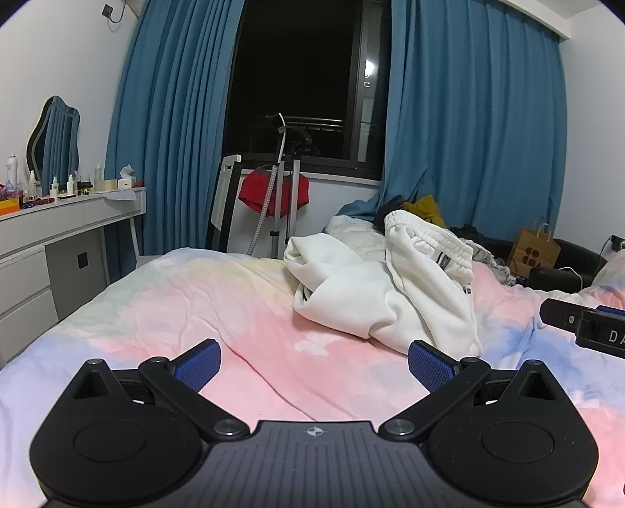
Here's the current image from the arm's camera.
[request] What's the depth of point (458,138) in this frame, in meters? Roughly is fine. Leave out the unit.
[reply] 1.54
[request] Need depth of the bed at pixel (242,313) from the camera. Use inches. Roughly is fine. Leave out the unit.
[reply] 18
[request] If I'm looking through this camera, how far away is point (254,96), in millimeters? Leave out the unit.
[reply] 1681
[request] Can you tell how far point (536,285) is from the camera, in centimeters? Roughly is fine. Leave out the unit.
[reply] 105
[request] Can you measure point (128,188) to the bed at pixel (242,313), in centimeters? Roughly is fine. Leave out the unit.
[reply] 153
